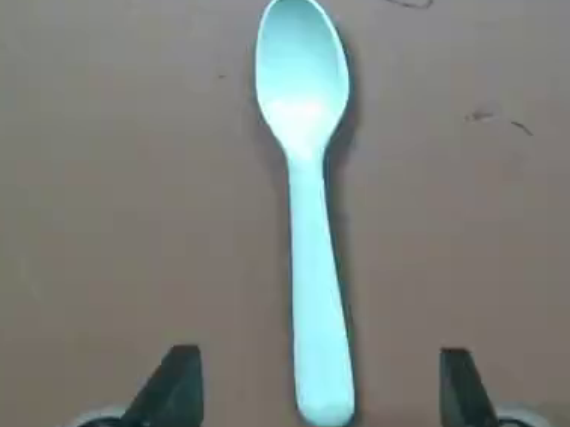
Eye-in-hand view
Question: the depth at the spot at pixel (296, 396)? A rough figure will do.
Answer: 24cm

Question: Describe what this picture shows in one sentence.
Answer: A pale mint-green spoon lies on a plain brownish surface with a few dark marks, with two dark gripper fingertips visible at the bottom edge.

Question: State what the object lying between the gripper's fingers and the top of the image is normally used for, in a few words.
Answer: Eating or stirring food

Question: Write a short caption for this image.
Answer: Mint-green spoon on a brown surface

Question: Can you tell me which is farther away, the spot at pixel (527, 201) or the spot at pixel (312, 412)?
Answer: the spot at pixel (312, 412)

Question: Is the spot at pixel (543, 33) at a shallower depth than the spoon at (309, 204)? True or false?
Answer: true

